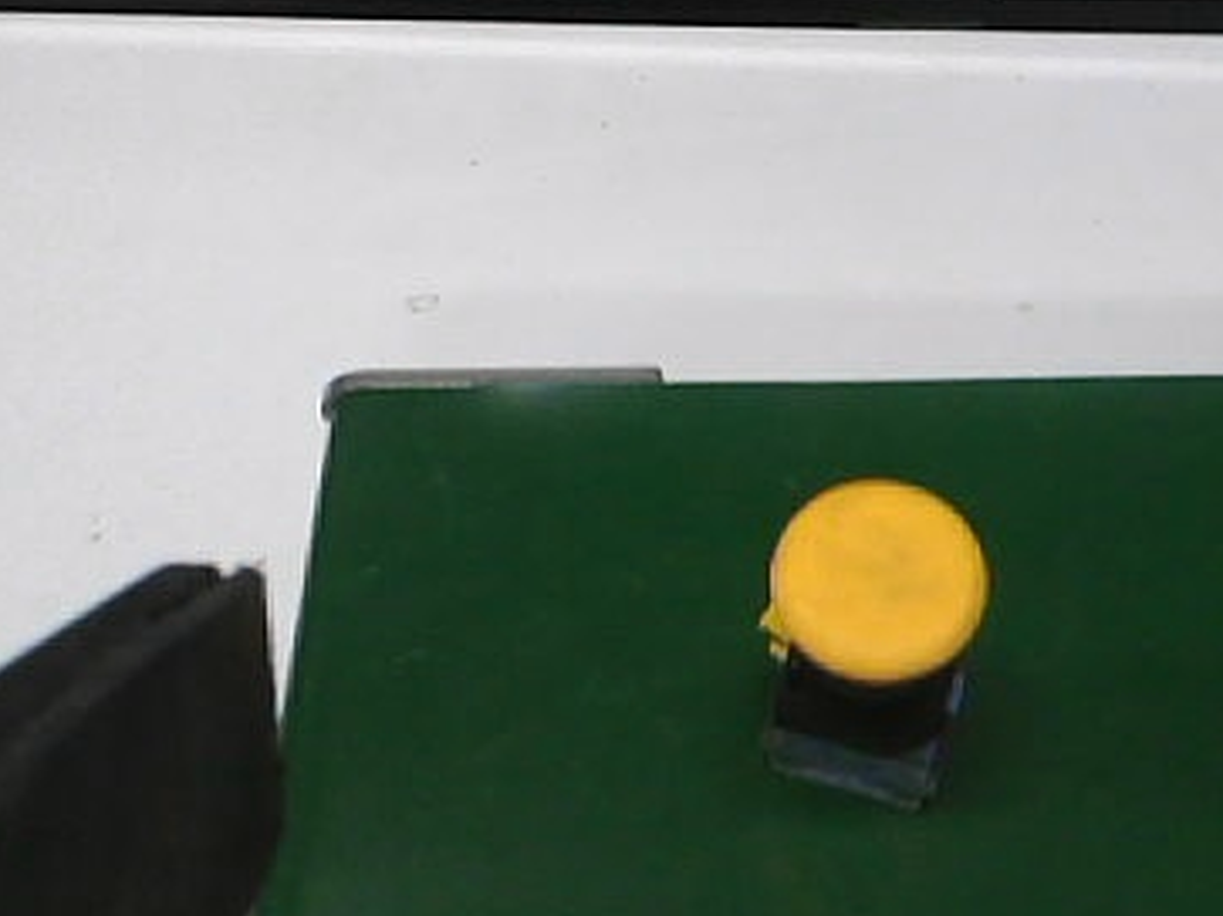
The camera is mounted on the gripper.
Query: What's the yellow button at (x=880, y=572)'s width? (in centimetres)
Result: 4.0
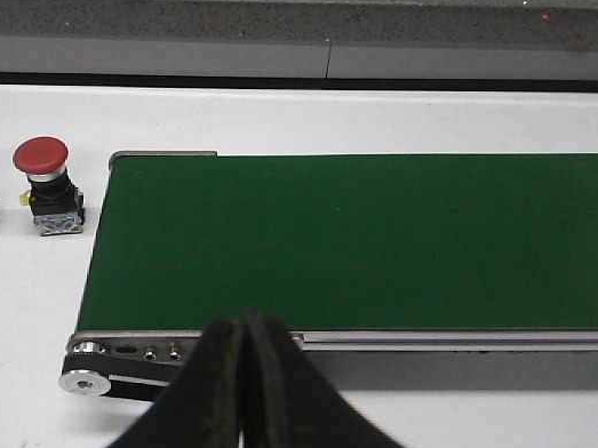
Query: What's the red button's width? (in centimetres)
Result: 3.7
